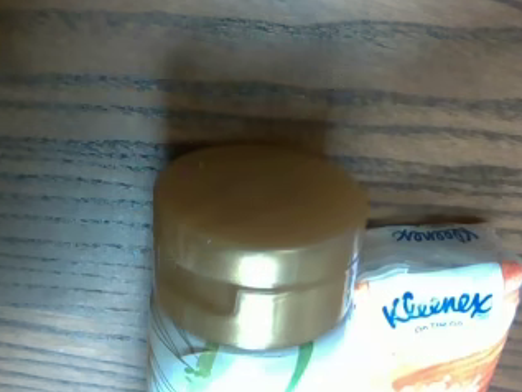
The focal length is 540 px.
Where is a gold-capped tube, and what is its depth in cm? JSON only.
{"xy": [256, 236], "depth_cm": 10.5}
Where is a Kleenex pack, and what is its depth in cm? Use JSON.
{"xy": [428, 343], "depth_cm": 14.7}
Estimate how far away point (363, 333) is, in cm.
14.5
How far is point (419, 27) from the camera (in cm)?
13.1
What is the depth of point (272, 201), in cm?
11.5
